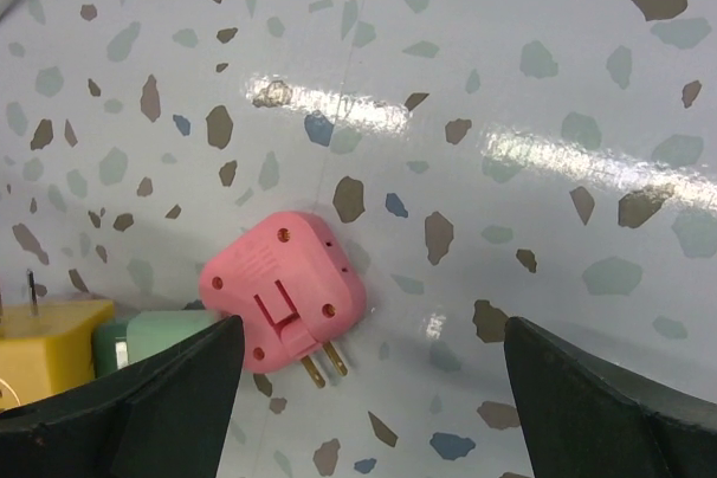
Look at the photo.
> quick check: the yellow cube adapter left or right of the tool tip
Left.
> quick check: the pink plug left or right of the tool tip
Left.
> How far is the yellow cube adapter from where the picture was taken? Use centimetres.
15.0 centimetres.
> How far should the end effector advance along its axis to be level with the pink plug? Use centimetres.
4.0 centimetres.
